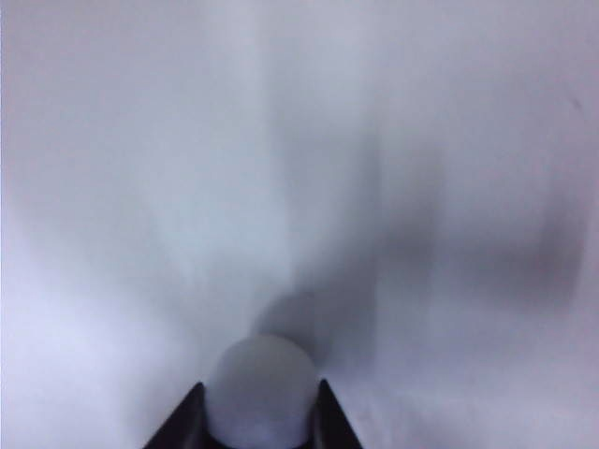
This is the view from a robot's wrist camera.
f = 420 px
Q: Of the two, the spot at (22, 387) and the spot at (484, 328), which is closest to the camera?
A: The spot at (484, 328), by the look of it.
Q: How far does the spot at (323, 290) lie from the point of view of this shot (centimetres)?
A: 10.2 cm.
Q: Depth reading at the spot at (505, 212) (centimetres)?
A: The spot at (505, 212) sits about 8.6 cm away.
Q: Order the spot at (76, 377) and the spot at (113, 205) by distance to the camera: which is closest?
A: The spot at (113, 205) is closest.
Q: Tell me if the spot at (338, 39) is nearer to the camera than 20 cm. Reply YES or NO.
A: YES
